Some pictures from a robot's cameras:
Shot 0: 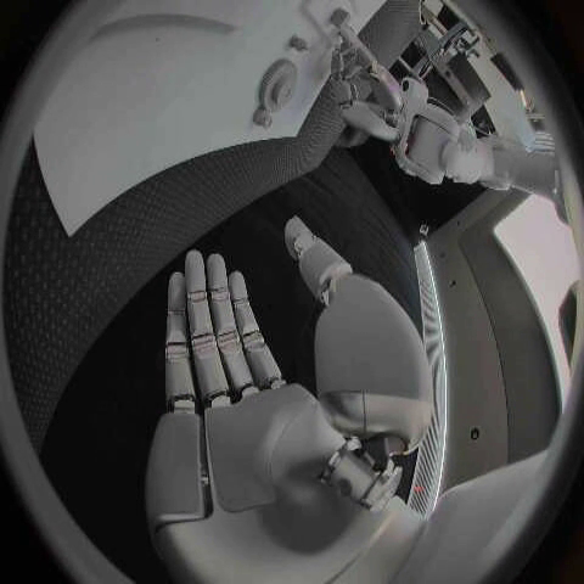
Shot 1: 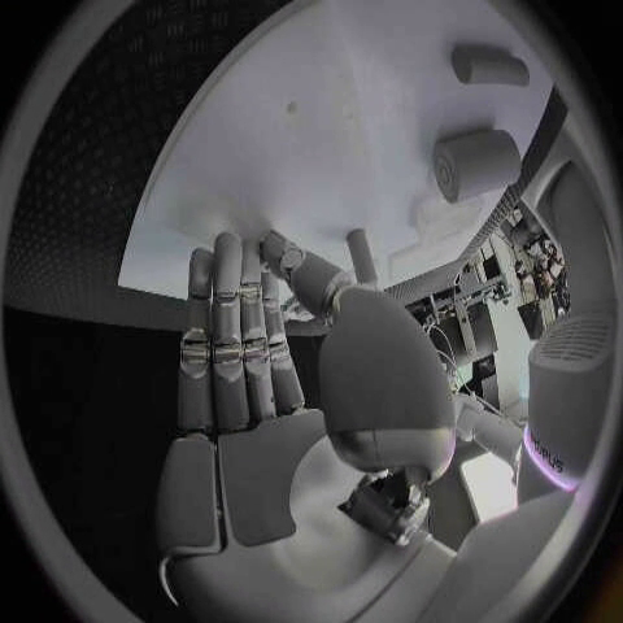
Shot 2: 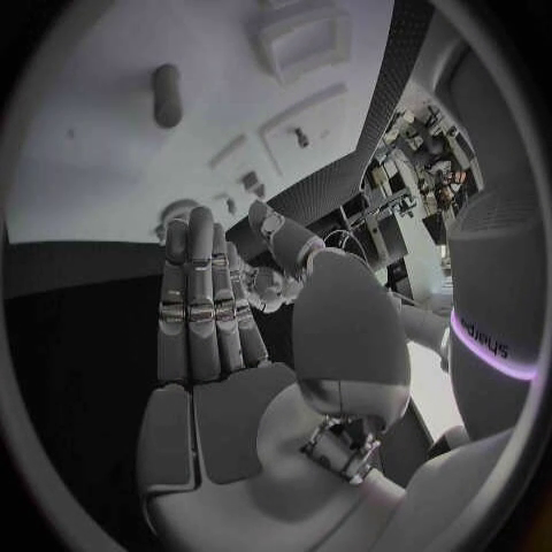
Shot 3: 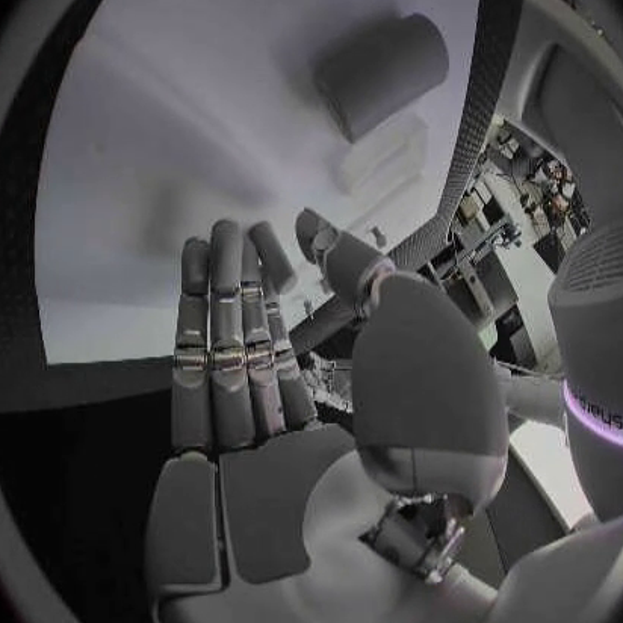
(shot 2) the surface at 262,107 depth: 11.8 cm
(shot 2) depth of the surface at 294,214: 48.4 cm
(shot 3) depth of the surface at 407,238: 34.0 cm
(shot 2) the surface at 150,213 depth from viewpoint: 16.1 cm
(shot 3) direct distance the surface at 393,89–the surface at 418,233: 33.5 cm
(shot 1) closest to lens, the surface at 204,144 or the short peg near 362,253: The surface at 204,144
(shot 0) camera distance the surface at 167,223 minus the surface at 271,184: -23.1 cm
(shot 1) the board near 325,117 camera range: 5.7 cm
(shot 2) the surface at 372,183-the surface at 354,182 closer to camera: The surface at 354,182
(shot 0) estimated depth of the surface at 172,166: 12.4 cm
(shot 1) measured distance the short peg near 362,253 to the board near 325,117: 8.3 cm
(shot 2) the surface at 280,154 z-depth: 19.6 cm
